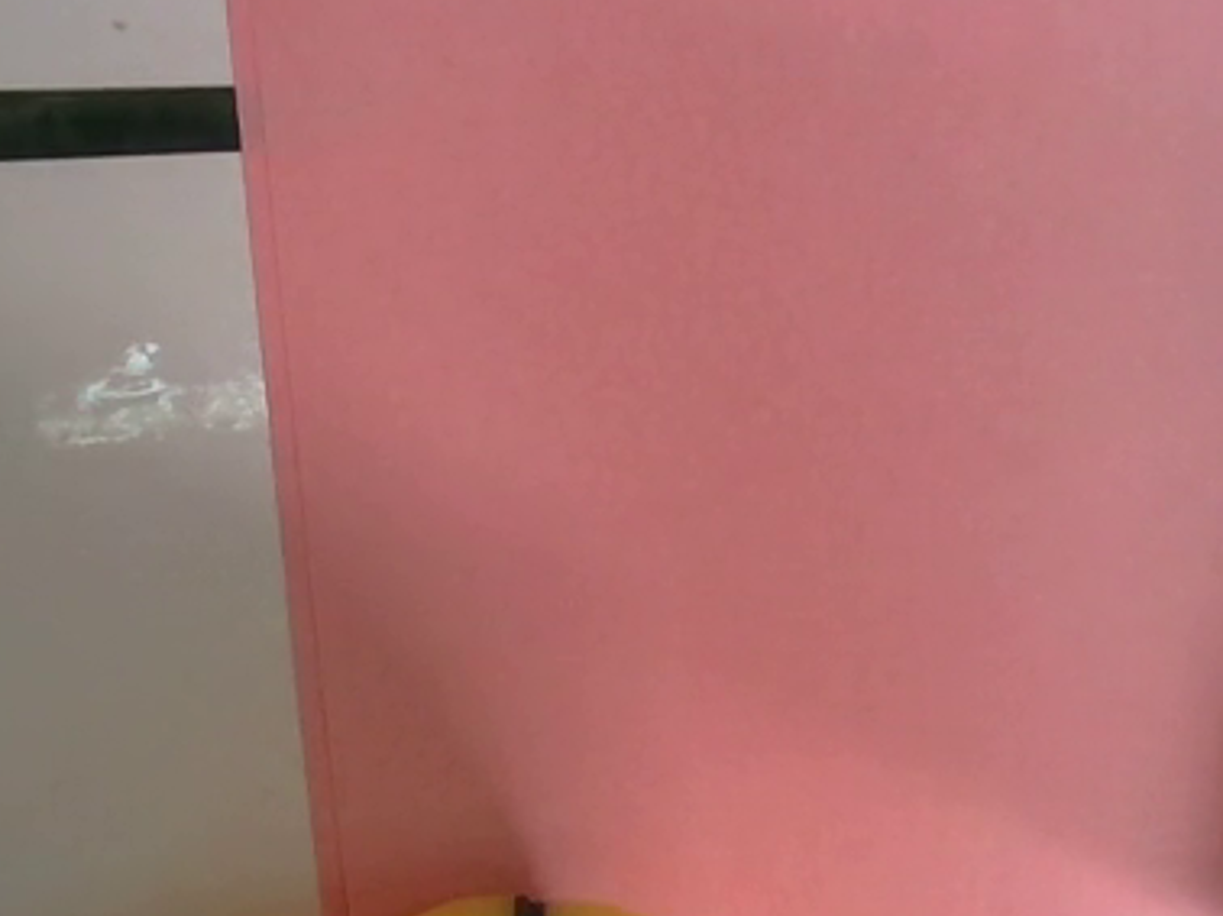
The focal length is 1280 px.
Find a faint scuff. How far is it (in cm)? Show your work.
Location: (134, 402)
Edge pixels: (76, 397), (260, 380)
Apparent size = sqrt((260 - 76)**2 + (397 - 380)**2) = 185 px
Actual size ~ 1.1 cm
Distance from the camera = focal length * actual size / apparent size = 1280 * 1.1 / 185 = 7.6 cm
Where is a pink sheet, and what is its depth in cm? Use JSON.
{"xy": [836, 160], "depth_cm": 10.1}
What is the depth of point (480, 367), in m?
0.089
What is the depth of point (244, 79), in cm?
8.1
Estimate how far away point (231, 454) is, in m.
0.083
